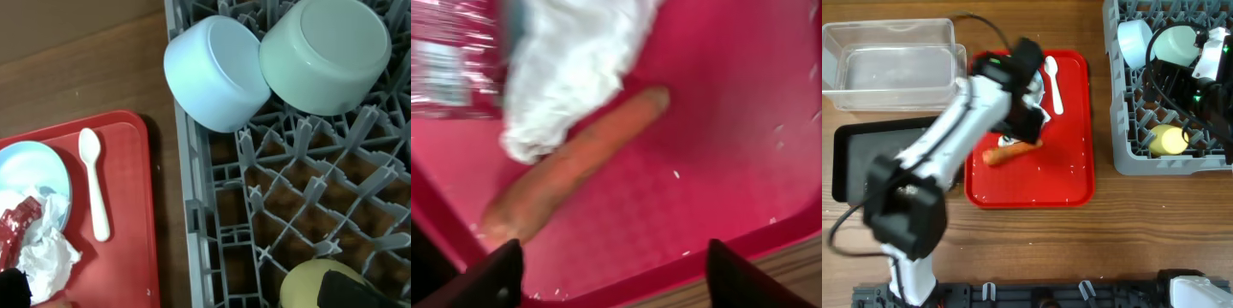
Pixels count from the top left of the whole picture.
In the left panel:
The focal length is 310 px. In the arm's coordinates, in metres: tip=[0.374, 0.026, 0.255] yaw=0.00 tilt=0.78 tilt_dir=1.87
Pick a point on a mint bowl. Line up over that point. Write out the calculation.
Mint bowl: pixel (324, 53)
Going straight down, the gripper lands at: (241, 273)
Gap right in the picture ~ 0.090 m
Gap up in the picture ~ 0.182 m
Picture right, in the arm's axes = (cos(yaw), sin(yaw)) = (cos(0.00), sin(0.00)) = (1.000, 0.000)
Picture up, in the arm's axes = (-sin(yaw), cos(yaw)) = (0.000, 1.000)
Move = gap right * picture right + gap up * picture up = 0.090 * (1.000, 0.000) + 0.182 * (0.000, 1.000) = (0.090, 0.182) m
New position = tip + move = (0.374, 0.026) + (0.090, 0.182) = (0.464, 0.208) m
Distance to move = sqrt(0.090**2 + 0.182**2) = 0.203 m
Lined up already (within 0.02 m)? 0.203 >= 0.02, so no
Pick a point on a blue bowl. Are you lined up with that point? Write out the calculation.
Blue bowl: pixel (215, 71)
Going straight down, the gripper lands at: (241, 273)
Gap right in the picture ~ -0.002 m
Gap up in the picture ~ 0.171 m
Picture right, in the arm's axes = (cos(yaw), sin(yaw)) = (cos(0.00), sin(0.00)) = (1.000, 0.000)
Picture up, in the arm's axes = (-sin(yaw), cos(yaw)) = (0.000, 1.000)
Move = gap right * picture right + gap up * picture up = -0.002 * (1.000, 0.000) + 0.171 * (0.000, 1.000) = (-0.002, 0.171) m
New position = tip + move = (0.374, 0.026) + (-0.002, 0.171) = (0.372, 0.197) m
Distance to move = sqrt((-0.002)**2 + 0.171**2) = 0.171 m
Lined up (within 0.02 m)? 0.171 >= 0.02, so no
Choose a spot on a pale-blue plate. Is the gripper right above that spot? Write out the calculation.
Pale-blue plate: pixel (22, 167)
Going straight down, the gripper lands at: (241, 273)
Gap right in the picture ~ -0.312 m
Gap up in the picture ~ 0.149 m
Picture right, in the arm's axes = (cos(yaw), sin(yaw)) = (cos(0.00), sin(0.00)) = (1.000, 0.000)
Picture up, in the arm's axes = (-sin(yaw), cos(yaw)) = (0.000, 1.000)
Move = gap right * picture right + gap up * picture up = -0.312 * (1.000, 0.000) + 0.149 * (0.000, 1.000) = (-0.312, 0.149) m
New position = tip + move = (0.374, 0.026) + (-0.312, 0.149) = (0.062, 0.175) m
Distance to move = sqrt((-0.312)**2 + 0.149**2) = 0.346 m
Lined up (within 0.02 m)? 0.346 >= 0.02, so no
